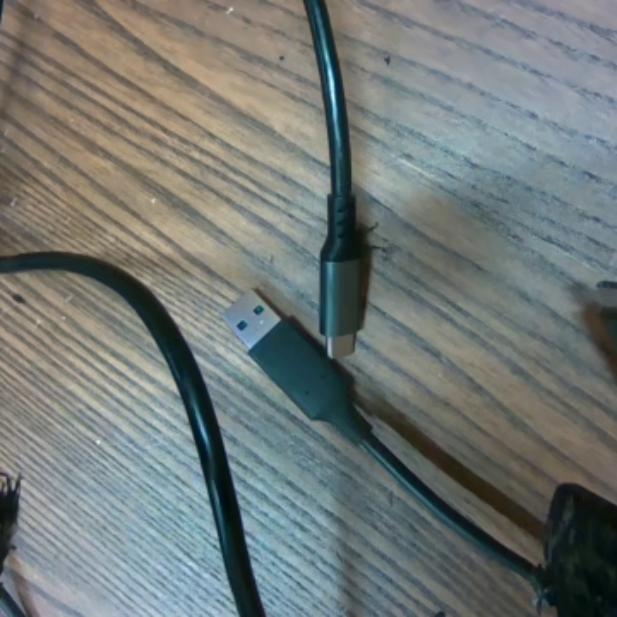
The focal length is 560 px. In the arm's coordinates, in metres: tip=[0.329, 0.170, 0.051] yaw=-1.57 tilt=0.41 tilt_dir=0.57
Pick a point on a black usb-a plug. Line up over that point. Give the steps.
Black usb-a plug: pixel (285, 352)
Spot straight below the gripper: (333, 422)
Offset right in the image ≈ -0.013 m
Offset up in the image ≈ 0.018 m
Image right, in the arm's axes = (cos(yaw), sin(yaw)) = (cos(-1.57), sin(-1.57)) = (0.001, -1.000)
Image up, in the arm's axes = (-sin(yaw), cos(yaw)) = (1.000, 0.001)
Move = offset right * image right + offset up * image up = -0.013 * (0.001, -1.000) + 0.018 * (1.000, 0.001) = (0.018, 0.013) m
New position = tip + move = (0.329, 0.170) + (0.018, 0.013) = (0.347, 0.183) m
Distance to move = sqrt(0.018^2 + 0.013^2) = 0.022 m
Already lined up (within 0.02 m)? 0.022 >= 0.02, so no
